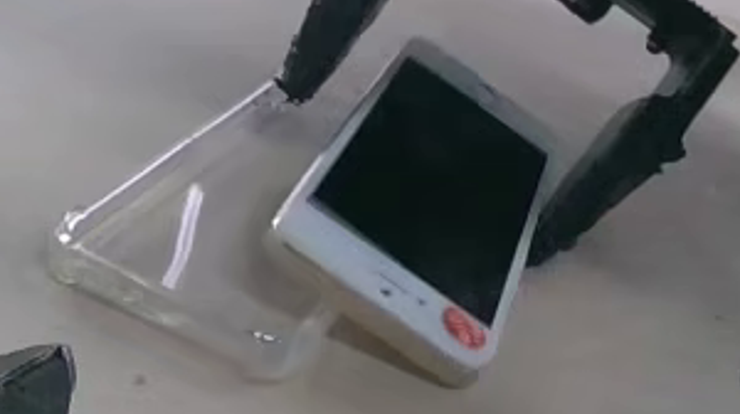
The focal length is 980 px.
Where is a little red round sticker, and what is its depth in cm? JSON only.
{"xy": [455, 319], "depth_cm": 20.5}
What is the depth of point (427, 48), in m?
0.275
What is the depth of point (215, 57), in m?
0.280
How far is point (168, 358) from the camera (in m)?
0.182
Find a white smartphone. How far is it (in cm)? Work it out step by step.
Location: (410, 220)
Opposite edges: (336, 138), (519, 276)
Apparent size = sqrt((519 - 336)^2 + (276 - 138)^2) = 229 px
Real size: about 5.3 cm
Distance from the camera = focal length * real size / apparent size = 980 * 5.3 / 229 = 22.7 cm
